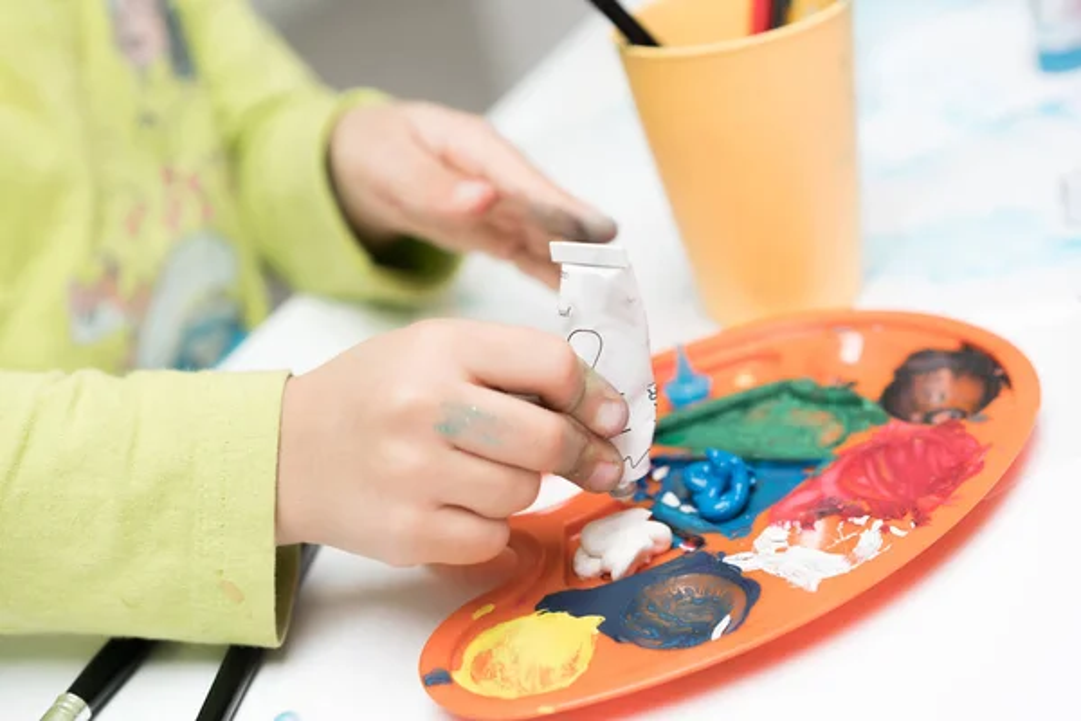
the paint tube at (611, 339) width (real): 2.1 cm
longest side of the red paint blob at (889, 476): 6.6 cm
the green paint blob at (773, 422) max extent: 7.3 cm
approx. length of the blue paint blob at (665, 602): 6.3 cm
